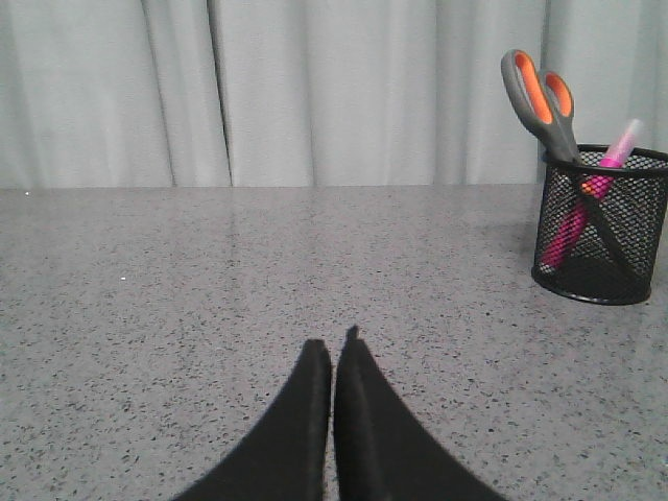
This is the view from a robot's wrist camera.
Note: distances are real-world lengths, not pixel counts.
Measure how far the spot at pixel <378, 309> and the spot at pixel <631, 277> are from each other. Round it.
Measured in 3D, the distance from the spot at pixel <378, 309> to the spot at pixel <631, 277> is 18 cm.
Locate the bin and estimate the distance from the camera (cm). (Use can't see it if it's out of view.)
<600, 223>, 35 cm
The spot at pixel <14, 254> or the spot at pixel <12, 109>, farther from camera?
Comparing how far the spot at pixel <14, 254> and the spot at pixel <12, 109> are from the camera, the farther is the spot at pixel <12, 109>.
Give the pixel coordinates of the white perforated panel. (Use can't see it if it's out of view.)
can't see it
